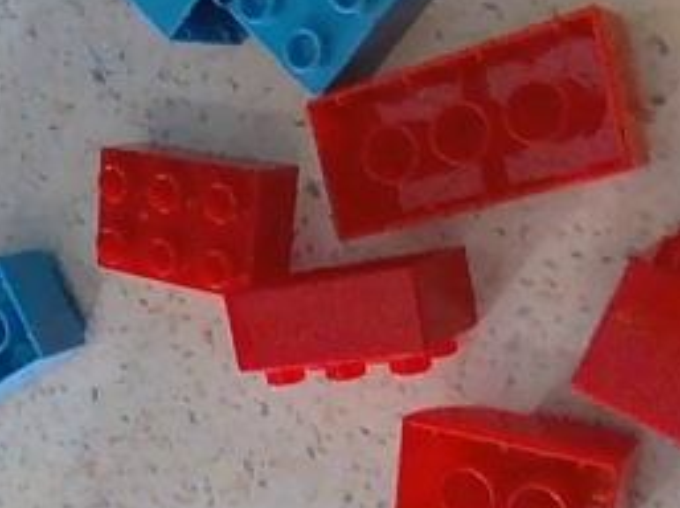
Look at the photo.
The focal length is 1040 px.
Find the distance between the point at <445, 382> and the point at <112, 6>. I need it in cm. No need to be exact. about 13 centimeters
Range to the point at <72, 141> in cm? No need to be exact. about 29 centimeters
what depth is the point at <461, 316> at
I need it in cm. No need to be exact. about 24 centimeters
the depth at the point at <676, 411> in cm? No need to be exact. about 20 centimeters
Estimate the extra distance from the camera to the point at <112, 6> compared with the point at <554, 199>. I need it in cm. No need to be exact. about 5 centimeters
